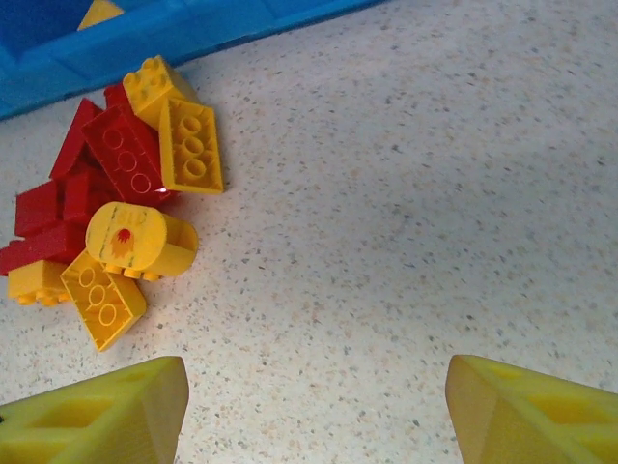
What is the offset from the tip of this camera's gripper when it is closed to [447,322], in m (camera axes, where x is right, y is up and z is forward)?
(0.066, -0.008, 0.092)

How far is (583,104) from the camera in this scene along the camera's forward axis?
0.619ft

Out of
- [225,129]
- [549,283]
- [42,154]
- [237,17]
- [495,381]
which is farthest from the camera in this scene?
[42,154]

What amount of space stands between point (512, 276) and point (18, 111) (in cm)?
41.3

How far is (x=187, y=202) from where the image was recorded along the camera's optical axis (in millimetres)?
256

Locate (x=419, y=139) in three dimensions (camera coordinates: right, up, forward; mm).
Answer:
(62, 54, 213)

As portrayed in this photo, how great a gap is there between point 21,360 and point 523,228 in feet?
1.11

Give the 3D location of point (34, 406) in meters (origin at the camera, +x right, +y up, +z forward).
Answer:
(-0.049, -0.030, 0.067)

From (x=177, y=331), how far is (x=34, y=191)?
0.15 meters

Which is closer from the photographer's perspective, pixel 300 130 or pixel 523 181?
pixel 523 181

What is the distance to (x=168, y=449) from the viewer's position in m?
0.08

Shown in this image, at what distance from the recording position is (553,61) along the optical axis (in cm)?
19.9

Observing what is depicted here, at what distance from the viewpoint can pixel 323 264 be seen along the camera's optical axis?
0.701 ft

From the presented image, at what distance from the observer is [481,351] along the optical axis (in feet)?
0.58

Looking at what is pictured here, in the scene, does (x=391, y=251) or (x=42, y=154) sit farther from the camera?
(x=42, y=154)

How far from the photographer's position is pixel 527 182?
189 mm

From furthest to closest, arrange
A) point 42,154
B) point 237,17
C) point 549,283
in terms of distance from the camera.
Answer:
point 42,154, point 237,17, point 549,283

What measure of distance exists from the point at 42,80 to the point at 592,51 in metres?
0.36

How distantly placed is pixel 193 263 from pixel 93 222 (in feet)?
0.22

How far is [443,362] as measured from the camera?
0.18 metres

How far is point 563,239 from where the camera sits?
177mm

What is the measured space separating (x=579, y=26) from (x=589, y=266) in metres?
0.13

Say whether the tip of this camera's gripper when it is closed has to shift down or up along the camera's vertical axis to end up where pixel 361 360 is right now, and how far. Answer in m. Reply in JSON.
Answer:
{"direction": "down", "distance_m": 0.029}

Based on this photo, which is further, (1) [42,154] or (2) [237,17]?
(1) [42,154]

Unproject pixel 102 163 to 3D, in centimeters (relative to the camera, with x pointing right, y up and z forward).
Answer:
(-13.4, 4.6, 24.2)

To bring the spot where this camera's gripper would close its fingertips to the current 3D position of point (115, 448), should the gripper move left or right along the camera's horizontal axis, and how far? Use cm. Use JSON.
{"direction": "left", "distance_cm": 3.4}

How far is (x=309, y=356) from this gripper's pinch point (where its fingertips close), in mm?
115
